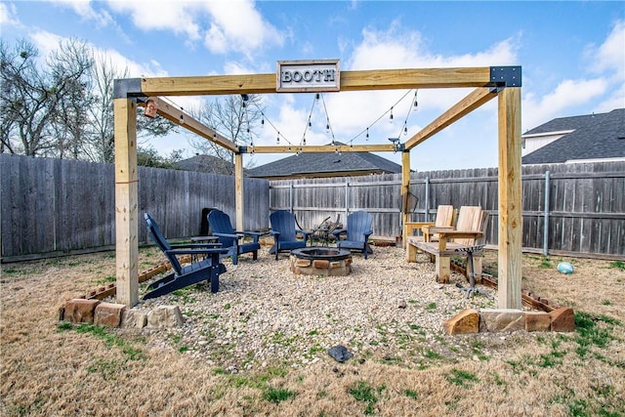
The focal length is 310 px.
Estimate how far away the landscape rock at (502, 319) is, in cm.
233.6
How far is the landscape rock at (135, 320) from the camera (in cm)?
239.1
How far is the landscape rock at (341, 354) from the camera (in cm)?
199.7
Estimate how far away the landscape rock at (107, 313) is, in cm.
241.0
